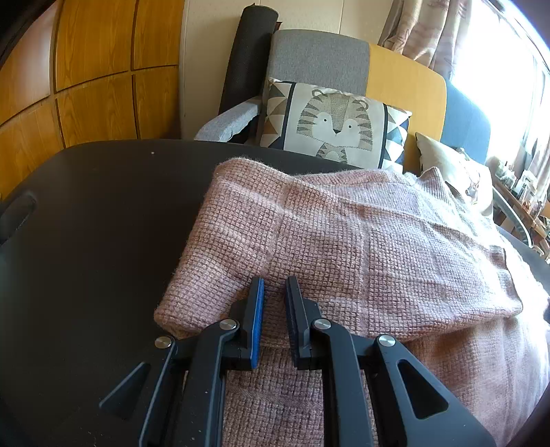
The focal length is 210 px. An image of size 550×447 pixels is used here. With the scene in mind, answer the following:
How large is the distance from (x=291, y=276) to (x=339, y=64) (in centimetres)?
80.5

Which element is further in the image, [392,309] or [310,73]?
[310,73]

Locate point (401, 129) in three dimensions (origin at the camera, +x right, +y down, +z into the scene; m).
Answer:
(0.444, -0.341, 0.561)

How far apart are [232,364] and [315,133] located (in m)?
0.643

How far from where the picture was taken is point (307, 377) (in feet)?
0.286

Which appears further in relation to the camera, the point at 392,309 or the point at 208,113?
the point at 208,113

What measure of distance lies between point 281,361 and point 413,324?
3.38 inches

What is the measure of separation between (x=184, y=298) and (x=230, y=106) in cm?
86.1

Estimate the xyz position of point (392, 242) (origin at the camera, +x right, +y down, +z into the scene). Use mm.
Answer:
(100, 10, 154)

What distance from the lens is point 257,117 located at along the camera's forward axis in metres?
0.672

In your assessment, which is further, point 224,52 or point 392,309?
point 224,52

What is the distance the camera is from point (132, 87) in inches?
22.52

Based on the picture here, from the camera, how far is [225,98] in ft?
2.436

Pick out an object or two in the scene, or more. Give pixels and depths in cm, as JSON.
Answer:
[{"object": "rolled black mat", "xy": [246, 58], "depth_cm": 63.1}, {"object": "square cushion", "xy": [337, 124], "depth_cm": 57.4}, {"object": "tabletop", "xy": [103, 224], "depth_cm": 15.9}, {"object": "armchair", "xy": [316, 58], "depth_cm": 57.0}]

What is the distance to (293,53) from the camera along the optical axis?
1.878 feet

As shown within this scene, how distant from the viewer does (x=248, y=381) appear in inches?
3.34

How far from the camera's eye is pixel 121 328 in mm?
98

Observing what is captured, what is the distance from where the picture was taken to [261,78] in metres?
0.681
